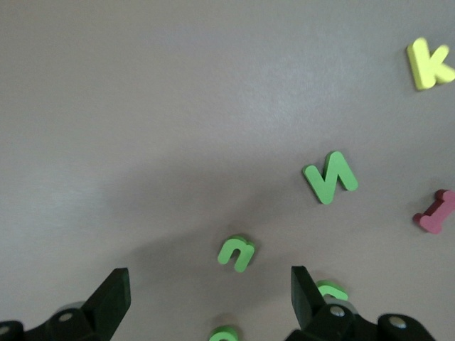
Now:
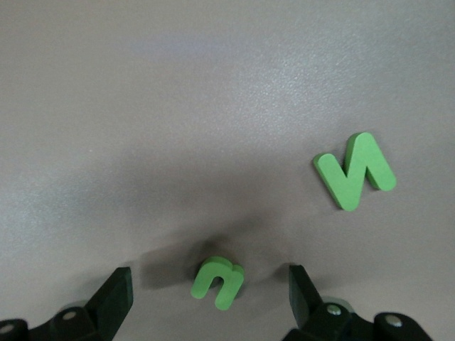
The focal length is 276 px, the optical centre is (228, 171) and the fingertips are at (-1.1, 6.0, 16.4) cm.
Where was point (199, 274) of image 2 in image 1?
[223, 247]
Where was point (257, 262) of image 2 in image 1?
[264, 239]
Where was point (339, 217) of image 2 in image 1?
[320, 208]
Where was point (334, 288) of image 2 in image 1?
[317, 259]
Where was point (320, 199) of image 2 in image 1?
[307, 196]
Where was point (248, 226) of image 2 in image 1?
[257, 214]
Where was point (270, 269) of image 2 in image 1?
[273, 245]
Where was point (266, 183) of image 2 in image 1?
[270, 185]
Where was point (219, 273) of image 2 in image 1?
[237, 246]
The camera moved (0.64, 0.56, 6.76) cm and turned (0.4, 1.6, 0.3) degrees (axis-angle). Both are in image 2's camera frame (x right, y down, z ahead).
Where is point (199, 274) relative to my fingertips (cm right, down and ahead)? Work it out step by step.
Same point in image 1: (223, 247)
Lens distortion: small
With the camera's turn undone = (223, 247) rotated by (-0.4, -1.6, -0.3) degrees = (216, 249)
Shift in y = 249 - 274 = -25 px
Pixels from centre = 249 - 171 = 78 px
Depth = (focal length * move down - pixels from centre * move ahead) / shift = (276 * 0.56 - 78 * 6.76) / (-25) = (154.56 - 527.28) / (-25) = -372.72 / (-25) = 14.9 cm
Right of the camera = (x - centre x) * depth / focal length = (199 - 228) * 14.9 / 276 = -1.6 cm
Down from the camera = (y - centre y) * depth / focal length = (274 - 171) * 14.9 / 276 = 5.6 cm
Offset = (right, down, depth) - fingertips = (-1.6, 5.6, 14.9) - (-1.1, 6.0, 16.4) = (-0.5, -0.4, -1.5) cm
Between the fingers? yes
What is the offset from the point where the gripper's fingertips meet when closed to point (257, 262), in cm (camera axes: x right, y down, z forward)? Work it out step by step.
Same point in image 1: (264, 239)
Lens distortion: small
With the camera's turn undone = (264, 239) rotated by (-0.4, -1.6, -0.3) degrees = (257, 241)
Shift in y = 241 - 262 = -21 px
Pixels from centre = 241 - 171 = 70 px
Depth = (focal length * move down - pixels from centre * move ahead) / shift = (276 * 0.56 - 70 * 6.76) / (-21) = (154.56 - 473.2) / (-21) = -318.64 / (-21) = 15.2 cm
Right of the camera = (x - centre x) * depth / focal length = (257 - 228) * 15.2 / 276 = 1.6 cm
Down from the camera = (y - centre y) * depth / focal length = (262 - 171) * 15.2 / 276 = 5.0 cm
Offset = (right, down, depth) - fingertips = (1.6, 5.0, 15.2) - (-1.1, 6.0, 16.4) = (2.7, -1.0, -1.2) cm
Between the fingers? maybe
